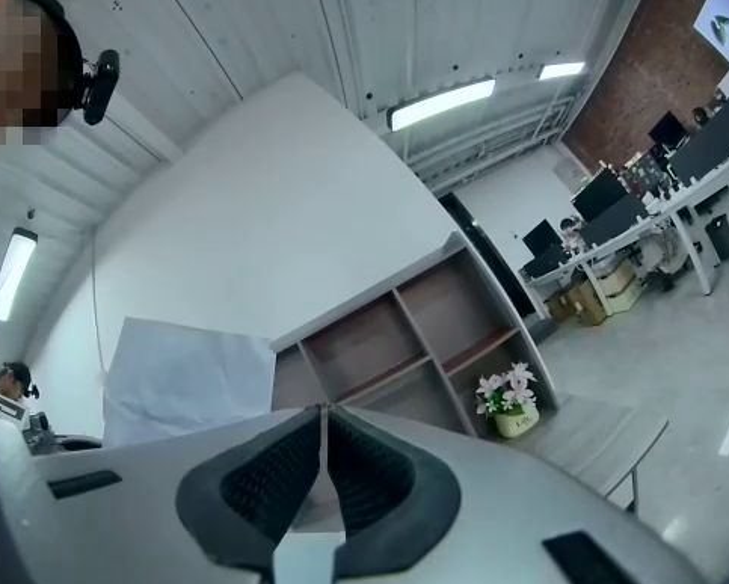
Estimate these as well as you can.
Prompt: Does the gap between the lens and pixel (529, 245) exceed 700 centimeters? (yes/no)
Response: no

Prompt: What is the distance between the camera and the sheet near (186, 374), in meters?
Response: Close to 0.217 meters.

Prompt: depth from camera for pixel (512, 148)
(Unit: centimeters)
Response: About 353.6 centimeters from the camera.

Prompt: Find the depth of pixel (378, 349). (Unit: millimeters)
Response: The depth is 740 millimeters.

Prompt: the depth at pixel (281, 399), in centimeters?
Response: I'd say 71.8 centimeters.

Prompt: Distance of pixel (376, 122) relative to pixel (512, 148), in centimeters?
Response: Just about 324.9 centimeters.

